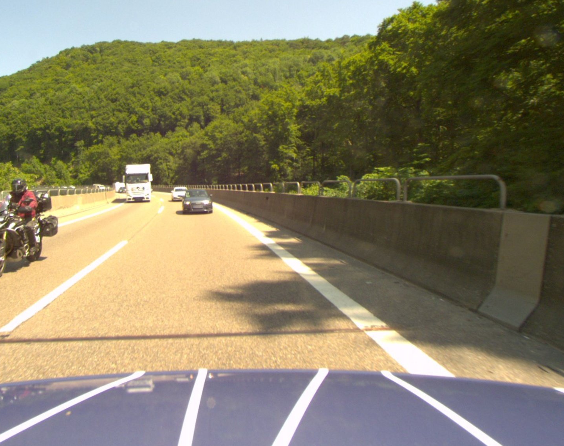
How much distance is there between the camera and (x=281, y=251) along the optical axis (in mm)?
8432

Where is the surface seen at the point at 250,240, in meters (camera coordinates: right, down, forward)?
(-0.97, 0.48, 9.99)

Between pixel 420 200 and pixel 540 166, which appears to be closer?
pixel 540 166

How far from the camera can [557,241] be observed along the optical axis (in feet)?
12.9

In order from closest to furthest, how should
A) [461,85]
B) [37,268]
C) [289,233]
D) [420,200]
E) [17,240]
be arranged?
[17,240] → [37,268] → [289,233] → [461,85] → [420,200]

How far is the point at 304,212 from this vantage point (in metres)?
11.0

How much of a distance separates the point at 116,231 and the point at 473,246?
38.3 feet

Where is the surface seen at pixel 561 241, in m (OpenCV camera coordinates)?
(2.41, 0.14, 3.88)

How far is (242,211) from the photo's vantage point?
1969cm

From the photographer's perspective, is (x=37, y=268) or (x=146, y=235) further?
(x=146, y=235)

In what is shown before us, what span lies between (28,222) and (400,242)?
270 inches

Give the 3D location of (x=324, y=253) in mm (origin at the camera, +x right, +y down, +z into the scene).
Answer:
(804, 644, 8313)

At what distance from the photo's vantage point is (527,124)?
2085 centimetres

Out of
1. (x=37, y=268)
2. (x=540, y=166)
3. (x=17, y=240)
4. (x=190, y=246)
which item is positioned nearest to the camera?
(x=17, y=240)

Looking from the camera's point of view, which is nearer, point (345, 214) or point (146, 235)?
point (345, 214)

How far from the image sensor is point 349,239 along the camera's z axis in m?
8.07

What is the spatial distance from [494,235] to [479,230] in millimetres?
207

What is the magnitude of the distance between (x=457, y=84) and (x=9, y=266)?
72.9 ft

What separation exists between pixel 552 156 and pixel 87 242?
20130mm

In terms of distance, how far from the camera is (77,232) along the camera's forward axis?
12.2m

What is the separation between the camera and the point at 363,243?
7.40 meters

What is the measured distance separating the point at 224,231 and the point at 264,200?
4652 millimetres

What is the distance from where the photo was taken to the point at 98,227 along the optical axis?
13858mm
